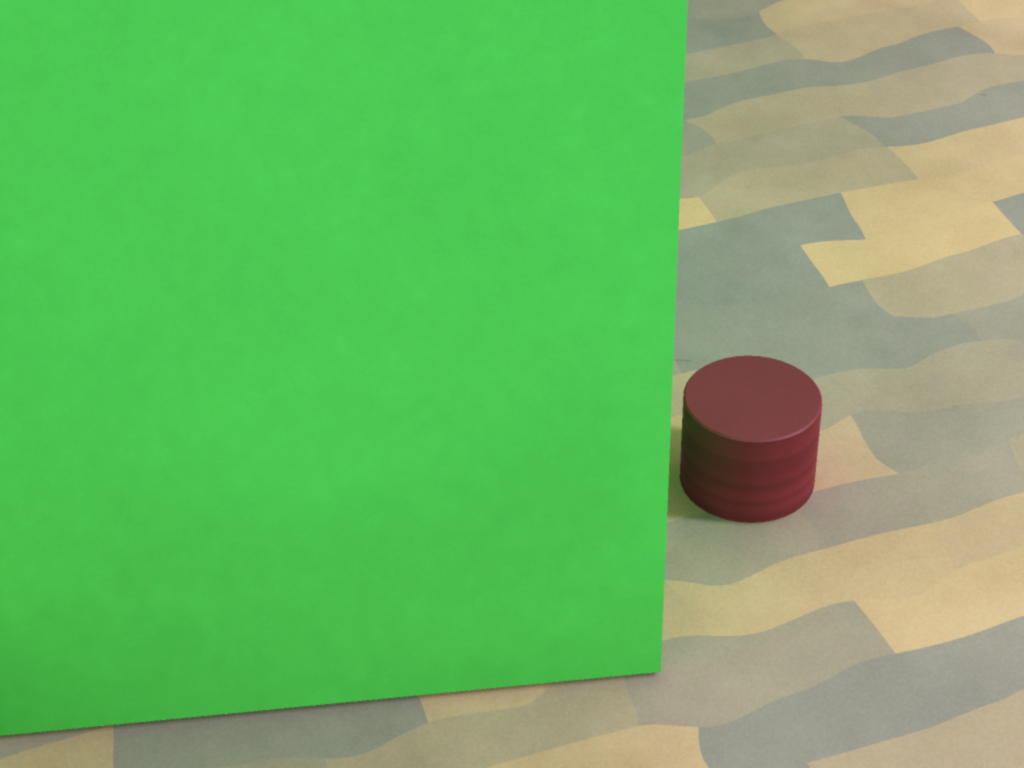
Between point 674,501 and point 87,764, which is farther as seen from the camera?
point 674,501

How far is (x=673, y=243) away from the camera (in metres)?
0.383

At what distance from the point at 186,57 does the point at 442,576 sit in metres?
0.131

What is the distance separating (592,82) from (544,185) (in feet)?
0.073

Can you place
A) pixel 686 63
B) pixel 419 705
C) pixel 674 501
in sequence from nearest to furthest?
pixel 419 705 < pixel 674 501 < pixel 686 63

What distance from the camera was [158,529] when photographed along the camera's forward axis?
1.349 feet

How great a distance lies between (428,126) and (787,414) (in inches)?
6.10

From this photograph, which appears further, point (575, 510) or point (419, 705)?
point (419, 705)

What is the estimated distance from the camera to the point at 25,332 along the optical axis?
0.378m

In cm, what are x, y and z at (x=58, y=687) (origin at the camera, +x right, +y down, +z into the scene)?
(-9.6, 6.4, 43.5)

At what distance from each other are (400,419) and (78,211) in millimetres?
76

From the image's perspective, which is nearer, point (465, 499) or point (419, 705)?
point (465, 499)

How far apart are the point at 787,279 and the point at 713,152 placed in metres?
0.068

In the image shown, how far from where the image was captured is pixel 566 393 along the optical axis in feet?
1.318

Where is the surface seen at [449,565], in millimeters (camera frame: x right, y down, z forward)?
(-13, 38, 426)

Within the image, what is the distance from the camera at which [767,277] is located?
1.875 ft

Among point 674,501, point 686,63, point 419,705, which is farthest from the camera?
point 686,63

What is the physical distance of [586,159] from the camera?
1.211 ft

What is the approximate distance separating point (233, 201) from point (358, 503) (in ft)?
0.248

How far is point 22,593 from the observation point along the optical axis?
1.369ft

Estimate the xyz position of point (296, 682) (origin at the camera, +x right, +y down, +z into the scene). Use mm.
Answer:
(-46, 64, 442)

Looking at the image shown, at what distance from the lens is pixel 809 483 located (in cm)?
49.4

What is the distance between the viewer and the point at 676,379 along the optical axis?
0.536 meters
